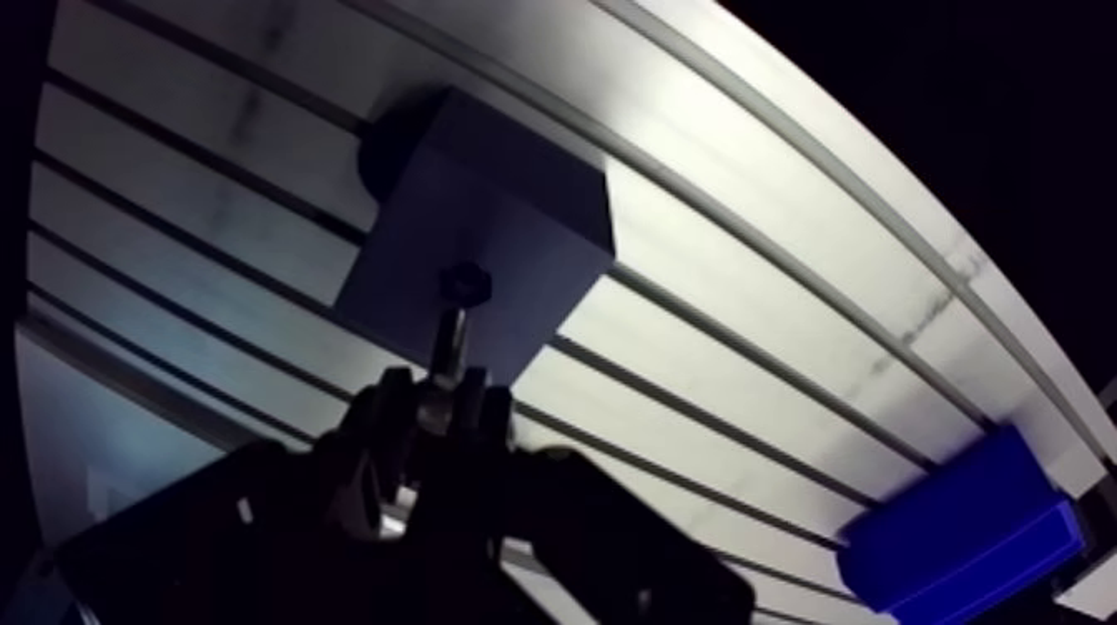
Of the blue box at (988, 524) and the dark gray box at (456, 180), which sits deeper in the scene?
It's the blue box.
